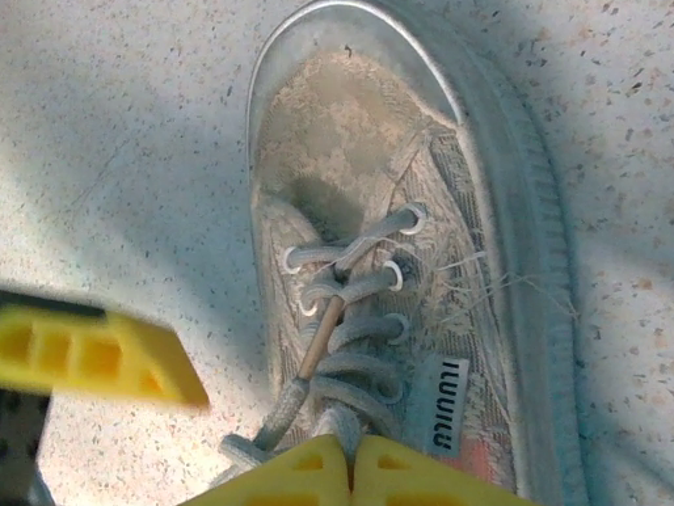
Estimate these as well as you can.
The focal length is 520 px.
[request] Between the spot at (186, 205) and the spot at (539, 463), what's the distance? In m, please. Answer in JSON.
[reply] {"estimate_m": 0.220}
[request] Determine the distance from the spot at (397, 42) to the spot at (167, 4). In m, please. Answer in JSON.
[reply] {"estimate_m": 0.222}
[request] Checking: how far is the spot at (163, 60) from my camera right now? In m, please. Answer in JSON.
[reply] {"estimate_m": 0.309}
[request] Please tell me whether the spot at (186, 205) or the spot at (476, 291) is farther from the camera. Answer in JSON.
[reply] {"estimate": "spot at (186, 205)"}
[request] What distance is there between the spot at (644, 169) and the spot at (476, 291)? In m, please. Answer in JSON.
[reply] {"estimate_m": 0.066}
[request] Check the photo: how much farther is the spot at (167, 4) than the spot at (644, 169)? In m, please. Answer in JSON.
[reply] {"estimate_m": 0.164}
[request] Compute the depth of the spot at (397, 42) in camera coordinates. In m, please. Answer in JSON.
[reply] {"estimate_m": 0.148}
